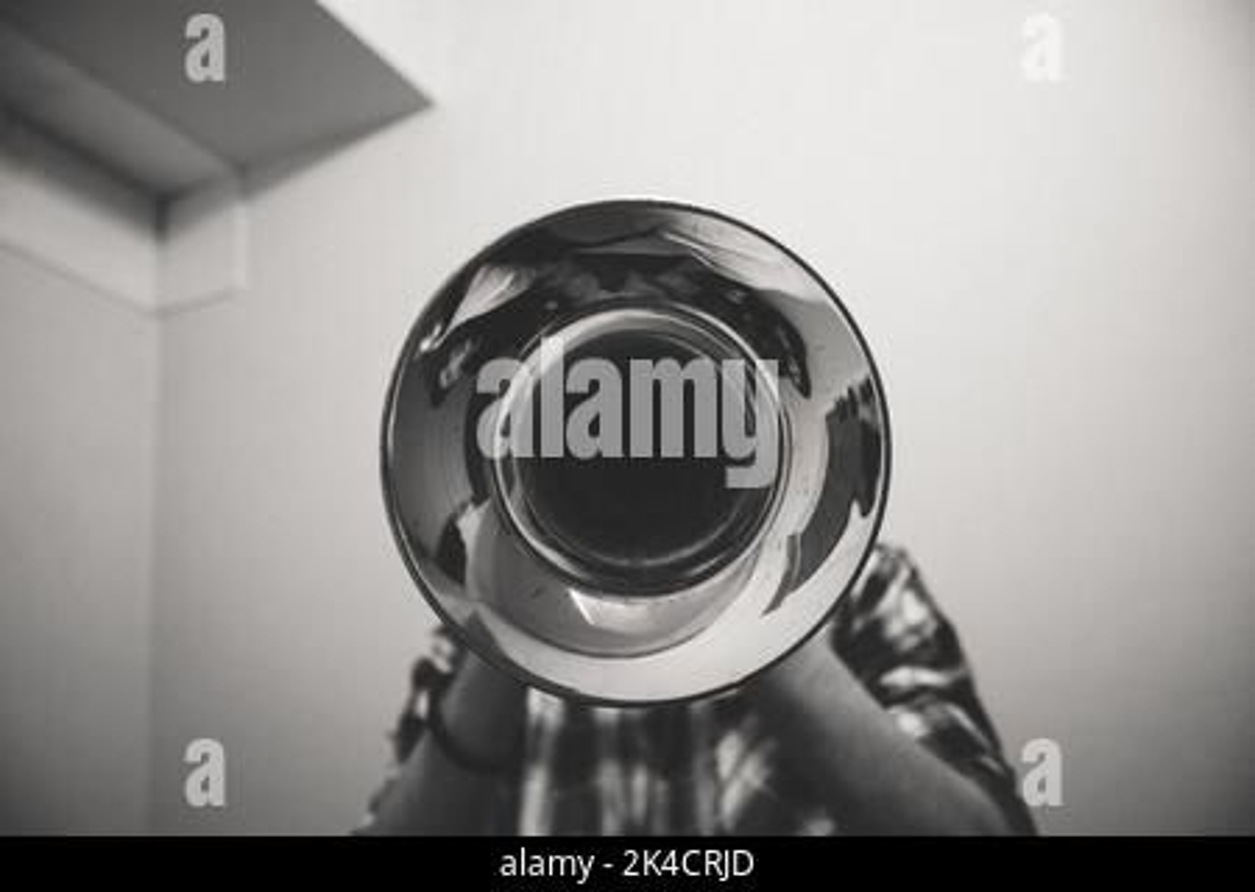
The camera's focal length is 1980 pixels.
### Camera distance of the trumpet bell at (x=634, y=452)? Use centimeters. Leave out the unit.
48.8

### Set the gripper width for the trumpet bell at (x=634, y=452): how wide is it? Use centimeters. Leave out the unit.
12.5

